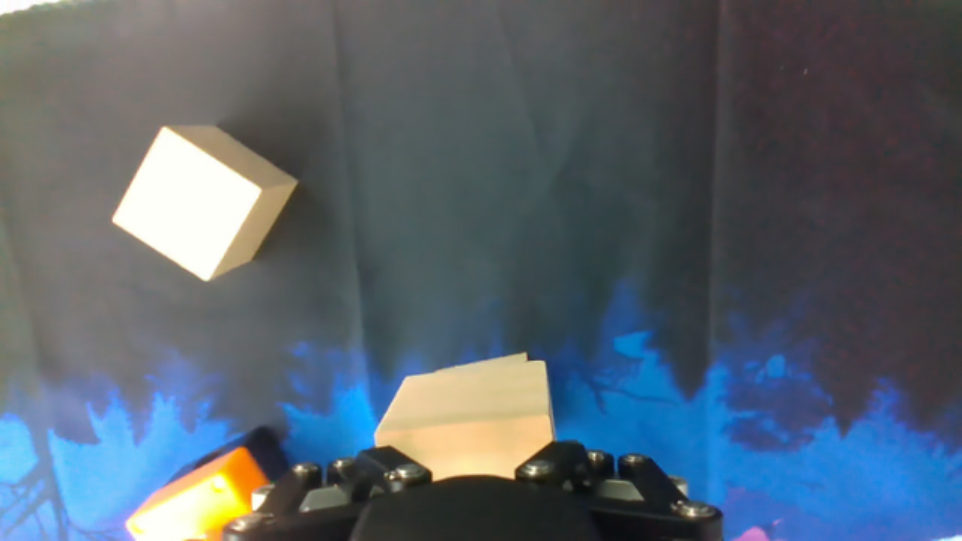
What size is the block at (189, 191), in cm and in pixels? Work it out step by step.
Actual size ≈ 7.7 cm
Edge pixels: (142, 163), (264, 236)
Apparent size = √((264 - 142)² + (236 - 163)²) = 142 px
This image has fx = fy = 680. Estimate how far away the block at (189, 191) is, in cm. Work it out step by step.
Depth = focal length · actual size / apparent size = 680 · 7.7 / 142 = 36.9 cm
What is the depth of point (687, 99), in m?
0.391
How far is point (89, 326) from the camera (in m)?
0.442
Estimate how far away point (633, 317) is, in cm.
42.0
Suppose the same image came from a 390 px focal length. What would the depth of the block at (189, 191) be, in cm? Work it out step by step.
Depth = focal length · actual size / apparent size = 390 · 7.7 / 142 = 21.1 cm
